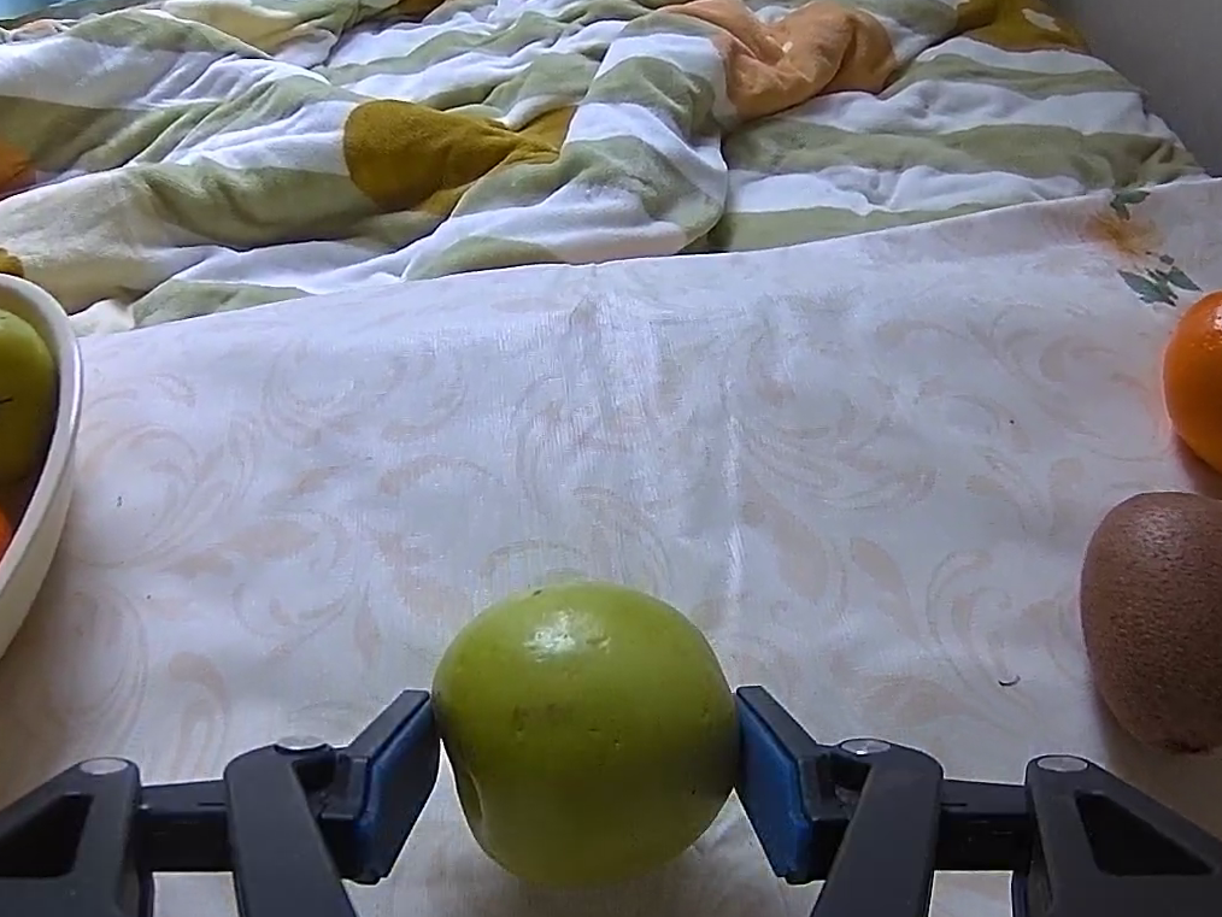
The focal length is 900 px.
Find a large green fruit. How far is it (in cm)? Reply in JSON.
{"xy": [587, 721], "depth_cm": 12.0}
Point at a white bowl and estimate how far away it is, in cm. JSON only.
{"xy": [25, 558], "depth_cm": 17.7}
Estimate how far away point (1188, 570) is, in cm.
15.9
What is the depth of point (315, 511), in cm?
22.0
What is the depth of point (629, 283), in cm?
27.7
